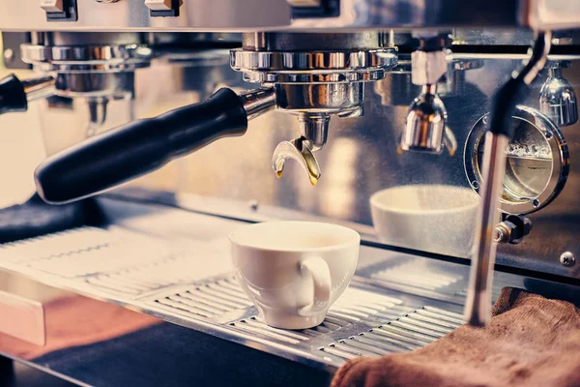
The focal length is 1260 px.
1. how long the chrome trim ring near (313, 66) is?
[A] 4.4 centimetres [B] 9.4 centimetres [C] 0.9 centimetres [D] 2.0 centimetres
B
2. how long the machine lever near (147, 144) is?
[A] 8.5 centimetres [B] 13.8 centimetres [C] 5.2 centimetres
B
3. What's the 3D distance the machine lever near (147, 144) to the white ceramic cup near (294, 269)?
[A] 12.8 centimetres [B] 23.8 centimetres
A
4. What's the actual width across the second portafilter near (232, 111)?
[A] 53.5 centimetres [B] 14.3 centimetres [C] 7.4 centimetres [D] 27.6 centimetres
C
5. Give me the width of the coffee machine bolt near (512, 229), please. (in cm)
1.9 centimetres
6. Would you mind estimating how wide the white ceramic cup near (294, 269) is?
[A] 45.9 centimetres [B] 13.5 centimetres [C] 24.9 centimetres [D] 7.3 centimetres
D
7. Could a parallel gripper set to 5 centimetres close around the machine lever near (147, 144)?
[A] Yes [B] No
A
